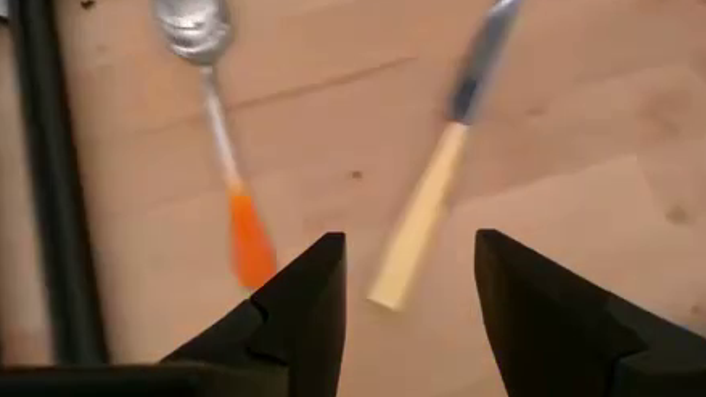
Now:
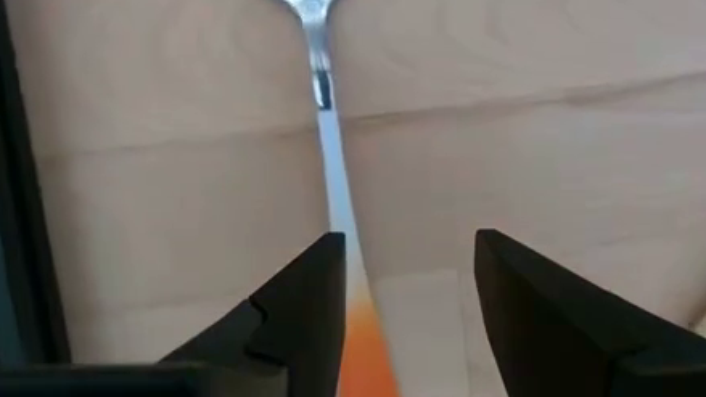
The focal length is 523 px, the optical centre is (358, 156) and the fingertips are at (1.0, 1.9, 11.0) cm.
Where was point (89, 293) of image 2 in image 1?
[109, 206]
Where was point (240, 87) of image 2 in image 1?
[173, 102]
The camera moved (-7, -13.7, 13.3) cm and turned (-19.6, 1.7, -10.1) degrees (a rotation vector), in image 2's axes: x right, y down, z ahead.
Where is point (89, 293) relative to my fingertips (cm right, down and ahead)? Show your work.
In image 1: (109, 206)
Lens distortion: small
Corrected for the turn = (109, 206) rotated by (19.6, -1.7, 10.1) degrees = (90, -25)
Shift in y = -25 − 293 = -318 px
Pixels from centre = -25 − 156 = -181 px
Depth = (focal length × move down − pixels from centre × move ahead) ÷ shift = (523 × (-13.7) − (-181) × 13.3) ÷ (-318) = (-7165.1 − (-2407.3)) ÷ (-318) = -4757.8 ÷ (-318) = 15.0 cm
Right of the camera = (x − centre x) × depth ÷ focal length = (89 − 358) × 15.0 ÷ 523 = -7.7 cm
Down from the camera = (y − centre y) × depth ÷ focal length = (293 − 156) × 15.0 ÷ 523 = 3.9 cm
Offset = (right, down, depth) − fingertips = (-7.7, 3.9, 15.0) − (1.0, 1.9, 11.0) = (-8.7, 2.0, 4.0) cm
Is that point where the fingertips would close? no
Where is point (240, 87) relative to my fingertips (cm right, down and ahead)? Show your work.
In image 1: (173, 102)
Lens distortion: small
Corrected for the turn = (173, 102) rotated by (19.6, -1.7, 10.1) degrees = (164, -134)
Shift in y = -134 − 87 = -221 px
Pixels from centre = -134 − 156 = -290 px
Depth = (focal length × move down − pixels from centre × move ahead) ÷ shift = (523 × (-13.7) − (-290) × 13.3) ÷ (-221) = (-7165.1 − (-3857)) ÷ (-221) = -3308.1 ÷ (-221) = 15.0 cm
Right of the camera = (x − centre x) × depth ÷ focal length = (240 − 358) × 15.0 ÷ 523 = -3.4 cm
Down from the camera = (y − centre y) × depth ÷ focal length = (87 − 156) × 15.0 ÷ 523 = -2.0 cm
Offset = (right, down, depth) − fingertips = (-3.4, -2.0, 15.0) − (1.0, 1.9, 11.0) = (-4.4, -3.9, 4.0) cm
Is that point where the fingertips would close? no
